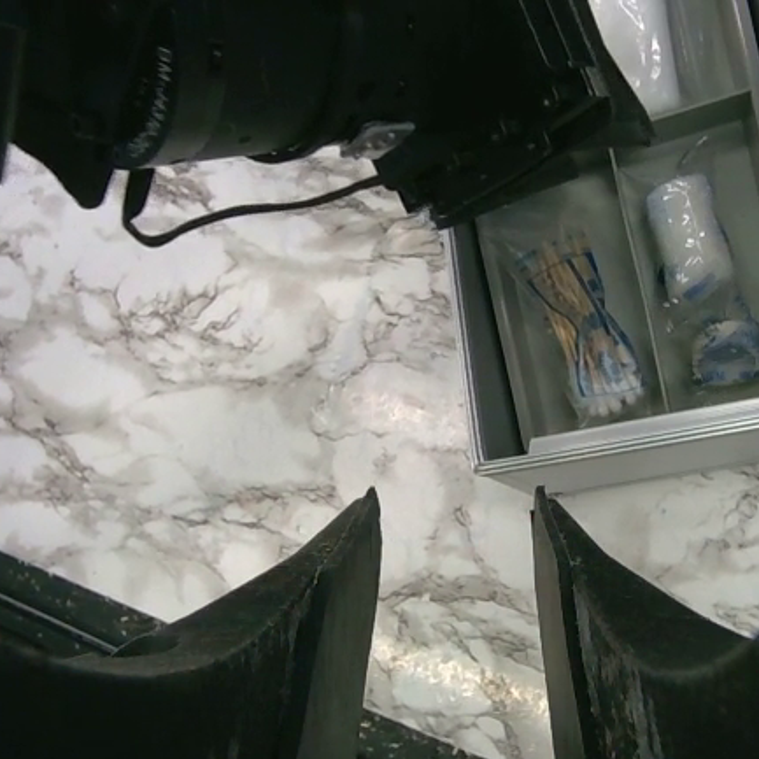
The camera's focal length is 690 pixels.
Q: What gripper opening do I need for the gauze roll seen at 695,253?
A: around 0.030 m
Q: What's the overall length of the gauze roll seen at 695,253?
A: around 0.058 m
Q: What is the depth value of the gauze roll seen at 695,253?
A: around 0.320 m
